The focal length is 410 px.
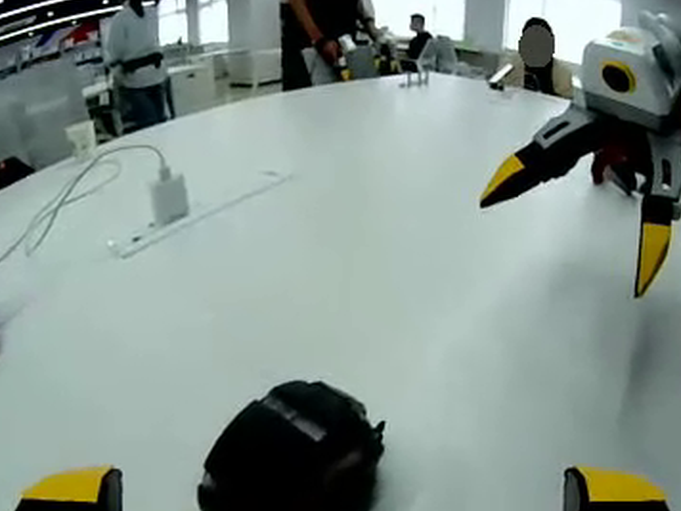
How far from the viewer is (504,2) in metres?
4.44

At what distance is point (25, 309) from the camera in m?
0.35

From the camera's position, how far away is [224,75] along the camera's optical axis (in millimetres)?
5637

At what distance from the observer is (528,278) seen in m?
0.39

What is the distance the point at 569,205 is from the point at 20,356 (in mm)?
729

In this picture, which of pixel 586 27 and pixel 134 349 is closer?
pixel 134 349

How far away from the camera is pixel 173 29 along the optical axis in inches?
228.92

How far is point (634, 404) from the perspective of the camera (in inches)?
9.37

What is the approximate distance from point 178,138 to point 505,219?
29.46 inches

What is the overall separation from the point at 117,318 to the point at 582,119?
0.44 m

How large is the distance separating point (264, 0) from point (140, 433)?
22.086 feet

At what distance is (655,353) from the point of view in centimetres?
28.0

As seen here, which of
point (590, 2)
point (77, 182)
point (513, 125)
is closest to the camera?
point (77, 182)

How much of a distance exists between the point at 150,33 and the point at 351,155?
2743 mm

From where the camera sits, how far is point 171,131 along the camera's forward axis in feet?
3.19

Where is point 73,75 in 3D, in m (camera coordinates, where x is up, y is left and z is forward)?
(0.525, 0.756, 0.885)

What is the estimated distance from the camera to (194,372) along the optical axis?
0.29 m

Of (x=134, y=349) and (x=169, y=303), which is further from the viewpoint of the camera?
(x=169, y=303)

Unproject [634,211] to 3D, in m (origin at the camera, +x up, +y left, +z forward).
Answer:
(0.085, -0.493, 0.552)

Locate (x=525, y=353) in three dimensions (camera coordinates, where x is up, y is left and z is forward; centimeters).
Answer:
(-7.7, -14.8, 29.5)

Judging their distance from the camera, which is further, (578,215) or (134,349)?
(578,215)

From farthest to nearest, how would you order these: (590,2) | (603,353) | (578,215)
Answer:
(590,2) → (578,215) → (603,353)

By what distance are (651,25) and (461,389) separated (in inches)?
12.11
